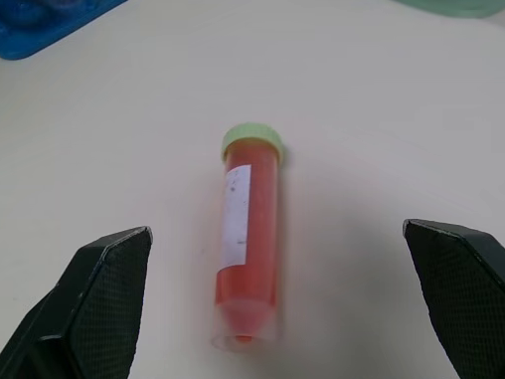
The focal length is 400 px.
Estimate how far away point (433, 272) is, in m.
0.089
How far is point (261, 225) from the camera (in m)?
0.170
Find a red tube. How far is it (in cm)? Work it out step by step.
Location: (252, 223)
Edge pixels: (222, 232), (276, 234)
Size in pixels = sqrt((276 - 222)**2 + (234 - 232)**2) = 54 px
Actual size ~ 2.4 cm
Distance = focal length * actual size / size in pixels = 400 * 2.4 / 54 = 17.8 cm
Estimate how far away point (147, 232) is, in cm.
10.3
